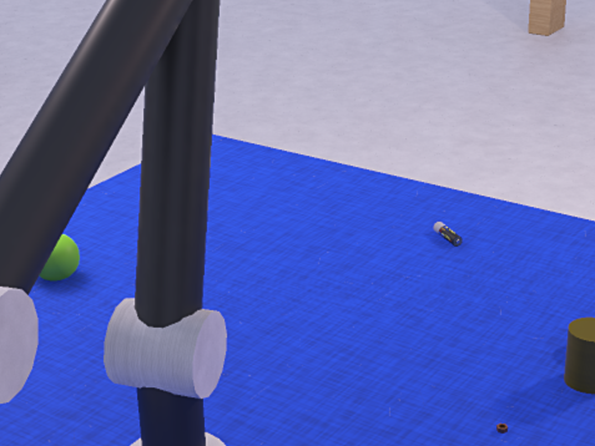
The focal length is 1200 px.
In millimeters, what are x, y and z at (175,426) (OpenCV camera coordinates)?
(-104, 174, 1023)

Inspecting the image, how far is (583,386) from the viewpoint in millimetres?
1214

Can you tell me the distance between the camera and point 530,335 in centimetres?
132.2

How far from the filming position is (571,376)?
4.000 ft

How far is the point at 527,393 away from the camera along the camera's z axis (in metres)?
1.218

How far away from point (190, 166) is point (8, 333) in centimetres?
26.2

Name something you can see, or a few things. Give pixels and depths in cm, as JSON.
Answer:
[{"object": "cylinder", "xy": [591, 355], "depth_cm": 119.7}]

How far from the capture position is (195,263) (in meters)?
0.992

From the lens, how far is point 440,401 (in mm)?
1206

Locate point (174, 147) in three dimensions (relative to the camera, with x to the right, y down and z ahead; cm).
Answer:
(-9.9, -6.1, 96.7)

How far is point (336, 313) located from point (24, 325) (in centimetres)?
64.1

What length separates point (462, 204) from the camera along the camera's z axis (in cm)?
164.8

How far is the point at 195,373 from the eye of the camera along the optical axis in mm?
983
